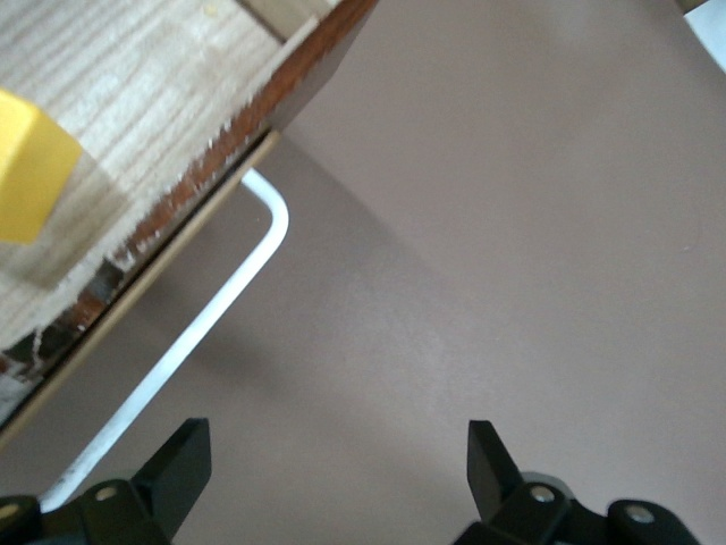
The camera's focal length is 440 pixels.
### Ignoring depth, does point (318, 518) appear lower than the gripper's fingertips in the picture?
Yes

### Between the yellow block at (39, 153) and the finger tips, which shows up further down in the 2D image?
The finger tips

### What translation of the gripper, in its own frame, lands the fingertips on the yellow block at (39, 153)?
Left: 4.2 inches; up: 4.2 inches; forward: 0.1 inches

